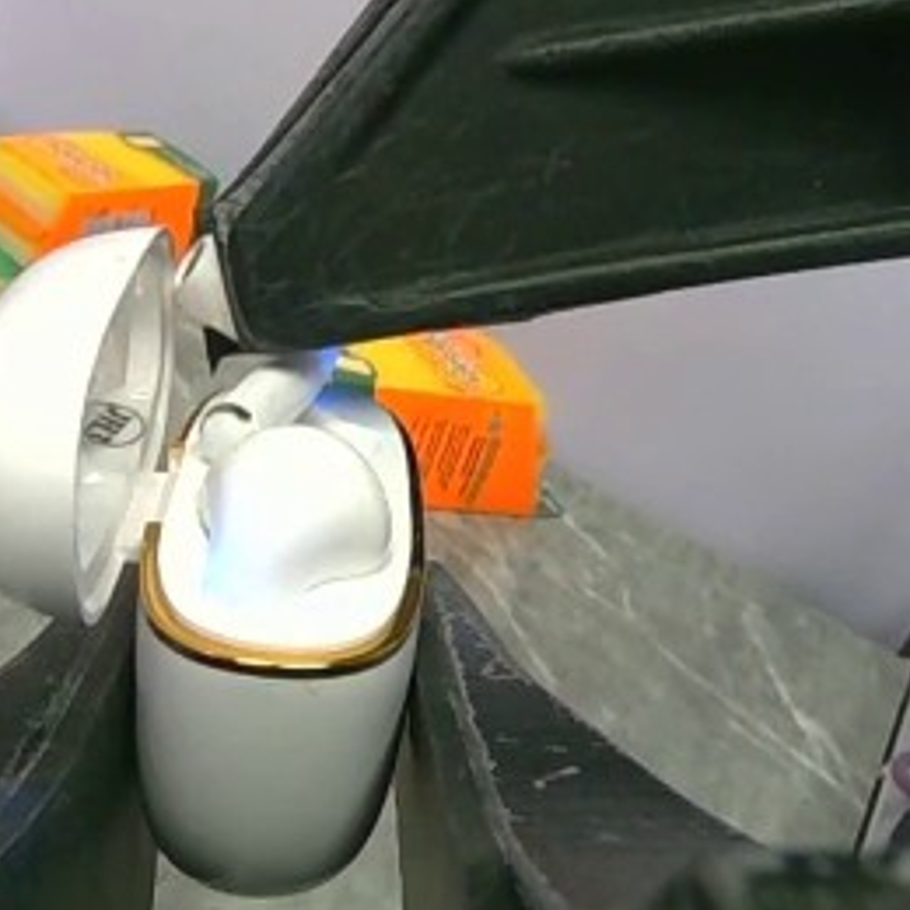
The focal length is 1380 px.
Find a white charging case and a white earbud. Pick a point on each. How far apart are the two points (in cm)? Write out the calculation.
White charging case: pixel (267, 698), depth ≈ 9.8 cm
White earbud: pixel (292, 502), depth ≈ 10.6 cm
Difference across the image ≈ 1.4 cm
Depth difference = 10.6 − 9.8 = 0.8 cm
Distance = √(difference across the image² + depth difference²) = √(1.4² + 0.8²) = 1.6 cm
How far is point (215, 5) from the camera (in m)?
0.861
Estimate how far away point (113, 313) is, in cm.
11.6
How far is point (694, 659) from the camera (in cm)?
65.3
